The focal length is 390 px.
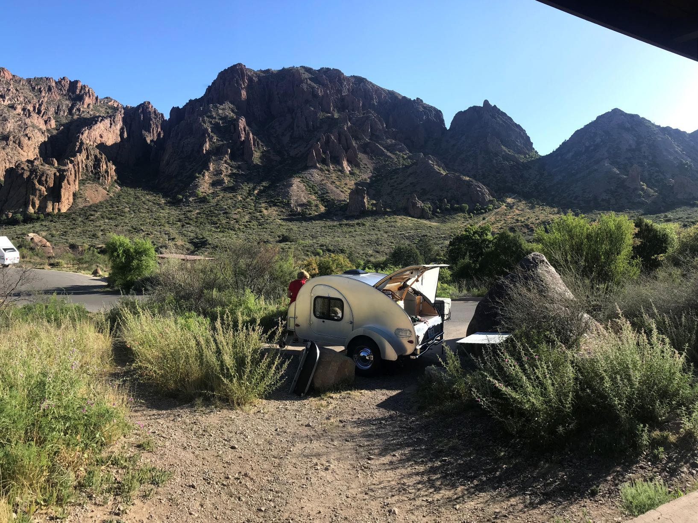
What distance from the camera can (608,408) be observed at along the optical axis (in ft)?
13.8

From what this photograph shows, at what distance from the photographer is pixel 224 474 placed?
384cm

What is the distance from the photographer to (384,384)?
7.05m

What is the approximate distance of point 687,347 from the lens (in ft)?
18.6

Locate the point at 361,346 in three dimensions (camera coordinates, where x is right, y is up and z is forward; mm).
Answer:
(232, -1615, 7477)

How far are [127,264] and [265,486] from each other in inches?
936

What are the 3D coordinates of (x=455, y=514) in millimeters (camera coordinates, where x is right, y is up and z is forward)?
(892, -2122, 3291)

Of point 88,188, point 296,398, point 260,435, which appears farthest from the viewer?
point 88,188

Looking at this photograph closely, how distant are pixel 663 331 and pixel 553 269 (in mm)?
2452

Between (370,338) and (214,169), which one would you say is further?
(214,169)

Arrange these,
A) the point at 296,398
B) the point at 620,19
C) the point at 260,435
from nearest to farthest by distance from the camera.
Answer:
the point at 620,19 < the point at 260,435 < the point at 296,398

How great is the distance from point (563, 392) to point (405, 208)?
6013 cm

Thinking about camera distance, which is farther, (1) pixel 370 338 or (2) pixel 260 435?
(1) pixel 370 338

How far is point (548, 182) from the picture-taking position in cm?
6278

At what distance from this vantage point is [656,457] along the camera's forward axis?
11.9 ft

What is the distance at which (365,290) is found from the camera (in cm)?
746

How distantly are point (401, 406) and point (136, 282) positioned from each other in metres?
22.1

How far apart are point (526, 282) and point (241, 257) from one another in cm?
1104

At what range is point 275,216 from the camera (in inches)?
2254

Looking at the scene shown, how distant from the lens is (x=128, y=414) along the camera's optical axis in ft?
15.9

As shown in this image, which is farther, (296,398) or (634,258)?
(634,258)

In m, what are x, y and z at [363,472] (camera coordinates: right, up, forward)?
(0.15, -2.18, 4.05)

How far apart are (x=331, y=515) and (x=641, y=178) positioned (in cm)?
6630
